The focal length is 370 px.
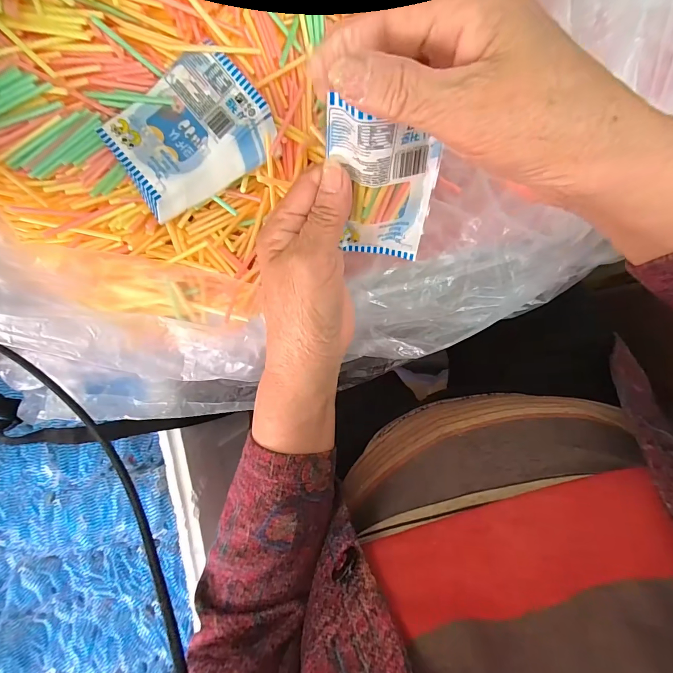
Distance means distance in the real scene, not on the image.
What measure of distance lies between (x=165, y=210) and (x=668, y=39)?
35.2 centimetres

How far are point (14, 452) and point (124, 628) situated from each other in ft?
0.861

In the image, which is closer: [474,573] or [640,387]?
[474,573]

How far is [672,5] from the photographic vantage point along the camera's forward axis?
0.796ft

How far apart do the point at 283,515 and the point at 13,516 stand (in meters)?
0.472

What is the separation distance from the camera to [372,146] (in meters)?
0.184

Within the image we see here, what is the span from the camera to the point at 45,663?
1.602 ft

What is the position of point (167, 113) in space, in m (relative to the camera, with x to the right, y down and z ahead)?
(-0.119, -0.157, 0.262)

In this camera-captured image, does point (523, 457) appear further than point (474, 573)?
Yes

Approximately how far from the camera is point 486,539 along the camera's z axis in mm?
199

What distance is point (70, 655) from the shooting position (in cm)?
47.7

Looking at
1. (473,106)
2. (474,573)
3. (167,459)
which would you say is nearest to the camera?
(473,106)

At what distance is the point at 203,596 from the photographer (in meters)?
0.259

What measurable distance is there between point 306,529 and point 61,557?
434 mm

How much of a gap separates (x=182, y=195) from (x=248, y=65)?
0.104 m

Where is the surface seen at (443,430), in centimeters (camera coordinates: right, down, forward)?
(8.6, 7.5, 29.7)

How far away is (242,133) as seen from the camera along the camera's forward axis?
257 millimetres

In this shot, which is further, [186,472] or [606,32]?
[186,472]

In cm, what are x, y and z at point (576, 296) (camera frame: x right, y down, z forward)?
(25.7, -4.3, 40.0)

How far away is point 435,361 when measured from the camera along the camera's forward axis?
0.580 metres

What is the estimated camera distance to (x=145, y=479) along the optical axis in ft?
1.479

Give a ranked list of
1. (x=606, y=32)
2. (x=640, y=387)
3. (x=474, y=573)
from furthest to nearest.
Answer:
(x=640, y=387) > (x=606, y=32) > (x=474, y=573)

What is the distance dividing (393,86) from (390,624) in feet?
0.769
